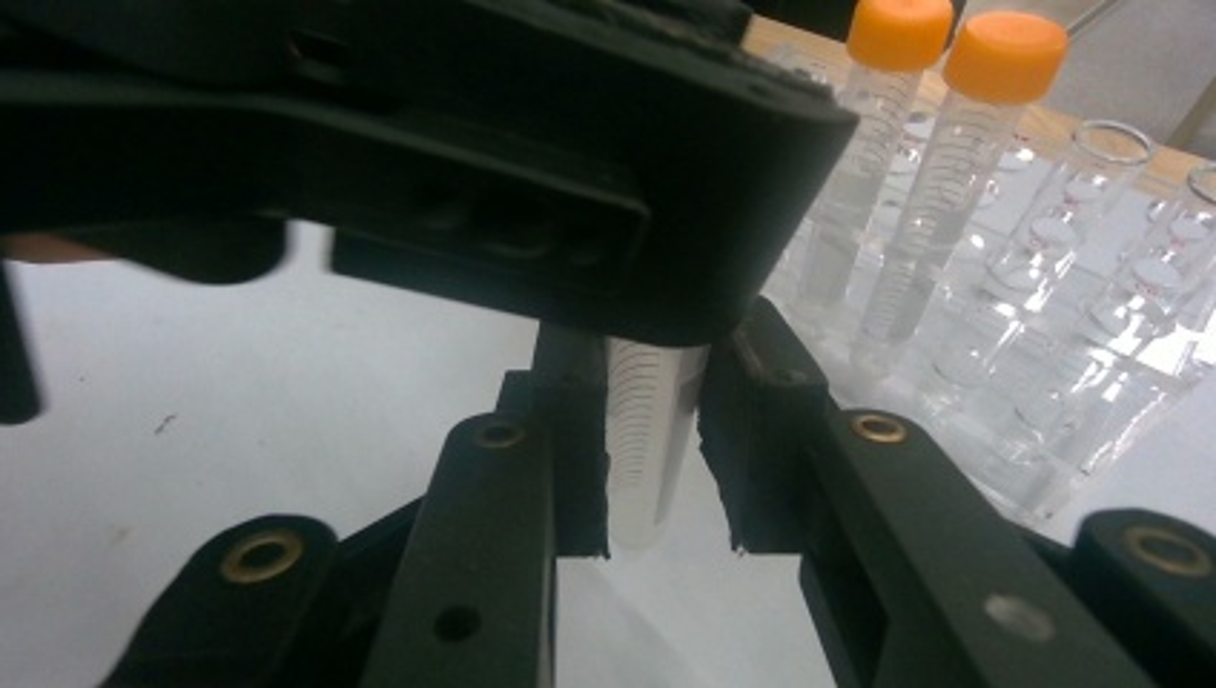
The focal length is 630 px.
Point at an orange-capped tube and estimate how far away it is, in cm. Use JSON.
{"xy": [893, 47], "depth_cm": 13.9}
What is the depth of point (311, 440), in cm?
21.0
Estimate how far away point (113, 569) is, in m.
0.18
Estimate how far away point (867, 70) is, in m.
0.15
